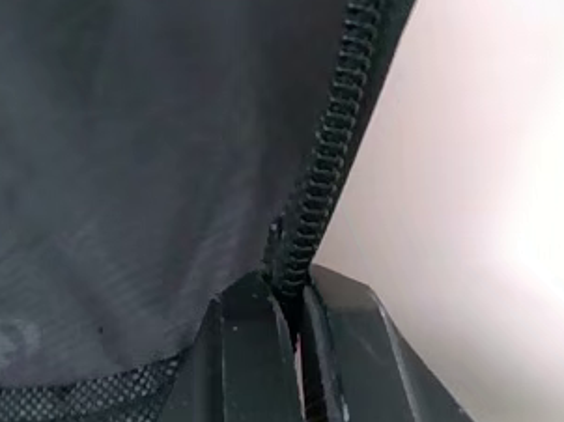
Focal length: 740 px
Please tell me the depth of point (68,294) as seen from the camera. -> ~11.1 cm.
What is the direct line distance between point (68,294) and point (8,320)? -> ~1.1 cm.
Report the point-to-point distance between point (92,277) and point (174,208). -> ~1.7 cm.
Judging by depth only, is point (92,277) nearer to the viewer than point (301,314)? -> No.
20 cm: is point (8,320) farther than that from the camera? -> No.
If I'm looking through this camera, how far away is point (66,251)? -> ~11.4 cm.
